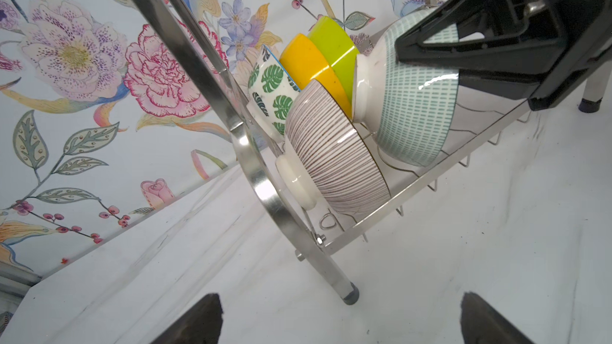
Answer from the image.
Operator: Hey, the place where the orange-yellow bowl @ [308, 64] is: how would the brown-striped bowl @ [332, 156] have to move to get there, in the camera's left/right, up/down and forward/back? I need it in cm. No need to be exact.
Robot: left by 3cm / up by 9cm / forward by 9cm
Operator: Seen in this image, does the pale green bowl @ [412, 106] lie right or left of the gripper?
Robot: right
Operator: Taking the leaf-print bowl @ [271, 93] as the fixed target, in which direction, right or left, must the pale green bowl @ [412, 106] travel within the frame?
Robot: left
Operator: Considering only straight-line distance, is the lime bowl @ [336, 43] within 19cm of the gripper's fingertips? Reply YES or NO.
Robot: NO
